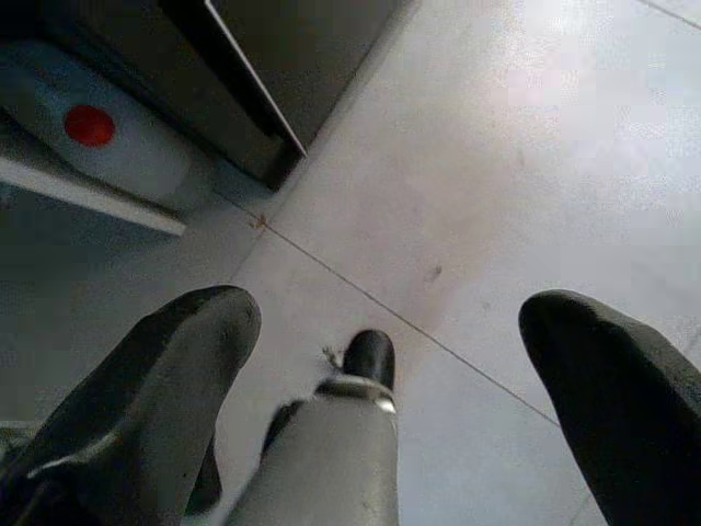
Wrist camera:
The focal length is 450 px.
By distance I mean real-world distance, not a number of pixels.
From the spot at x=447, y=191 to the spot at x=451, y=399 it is 0.292 metres.
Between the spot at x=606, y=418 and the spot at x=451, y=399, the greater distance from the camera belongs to the spot at x=451, y=399.
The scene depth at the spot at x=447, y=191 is 0.633 metres.
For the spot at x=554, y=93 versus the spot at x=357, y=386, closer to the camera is the spot at x=357, y=386.
